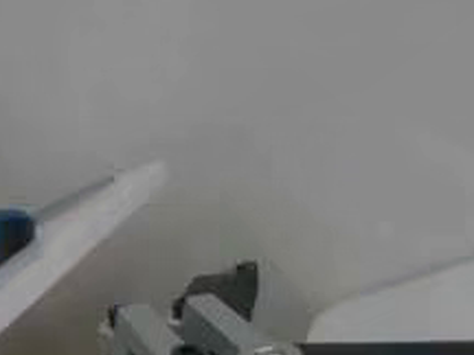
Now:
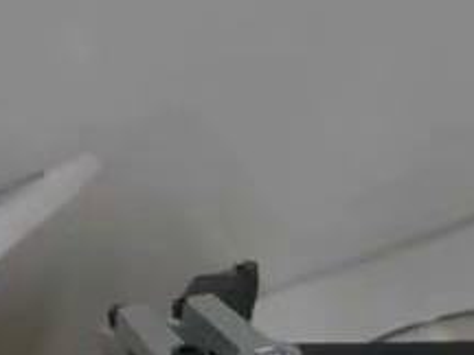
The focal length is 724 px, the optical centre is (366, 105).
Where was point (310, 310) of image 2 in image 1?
[372, 319]
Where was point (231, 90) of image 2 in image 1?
[298, 95]
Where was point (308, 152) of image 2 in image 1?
[376, 157]
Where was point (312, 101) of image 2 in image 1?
[381, 106]
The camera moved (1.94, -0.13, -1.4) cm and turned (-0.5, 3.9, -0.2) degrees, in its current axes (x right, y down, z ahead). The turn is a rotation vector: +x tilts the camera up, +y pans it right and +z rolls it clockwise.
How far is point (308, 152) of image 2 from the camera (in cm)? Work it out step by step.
Match in image 1: (376, 157)
Lens distortion: small
Corrected for the turn = (376, 157) rotated by (0.5, -3.9, 0.2) degrees = (327, 151)
Parallax in x = 327 - 308 = 19 px
Pixels from centre = 327 - 366 = -39 px
Depth = (focal length * move right - pixels from centre * move ahead) / parallax = (724 * 1.94 - (-39) * (-1.4)) / 19 = (1404.56 - 54.6) / 19 = 1349.96 / 19 = 71.1 cm
